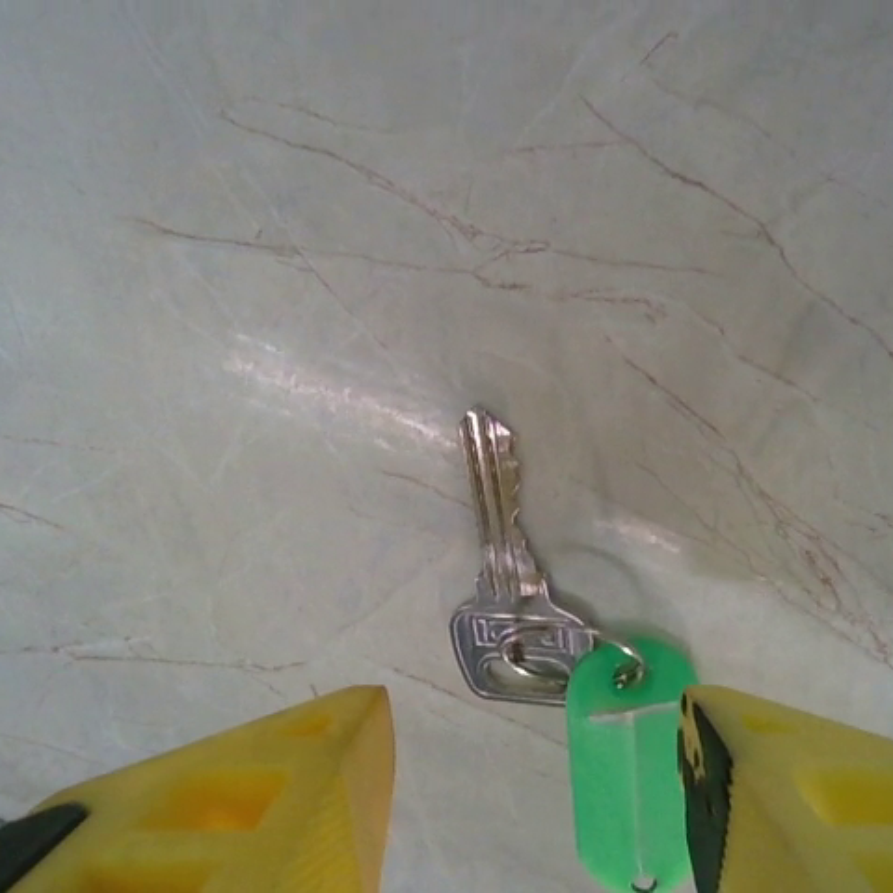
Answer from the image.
[request] how to center the jaws on the green tag at pixel (627,759)? left or right, up or down, how much
[reply] Right 1.5 centimeters, then down 2.0 centimeters.
[request] How far ahead, along the approach direction, is the green tag at pixel (627,759) from the gripper fingers?
[reply] 1.2 centimeters.
